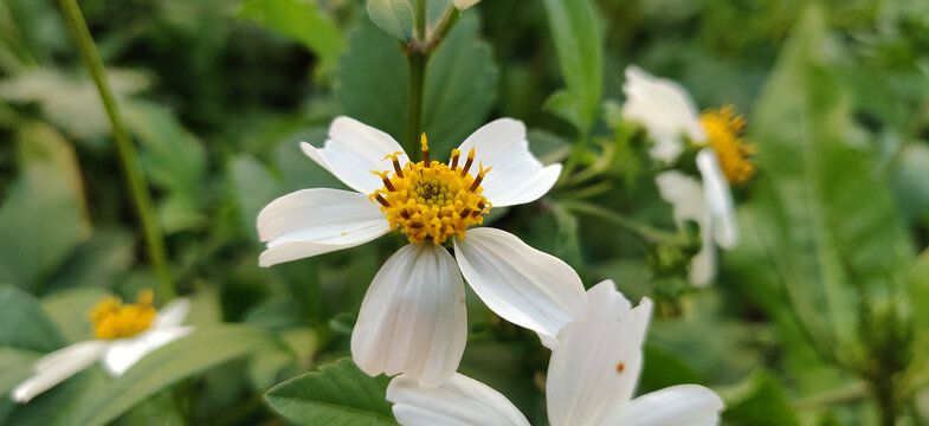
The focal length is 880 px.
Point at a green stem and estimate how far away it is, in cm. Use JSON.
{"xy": [623, 223], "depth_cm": 11.0}
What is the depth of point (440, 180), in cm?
9.0
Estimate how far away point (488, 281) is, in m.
0.081
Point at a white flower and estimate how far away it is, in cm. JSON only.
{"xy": [424, 266], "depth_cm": 8.2}
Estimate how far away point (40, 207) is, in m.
0.144
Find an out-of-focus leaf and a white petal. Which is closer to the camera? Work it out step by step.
Out-of-focus leaf: at (443, 84), depth ≈ 11.3 cm
White petal: at (413, 317), depth ≈ 7.8 cm
Comparison: 7.8 < 11.3
Closer to the camera: white petal
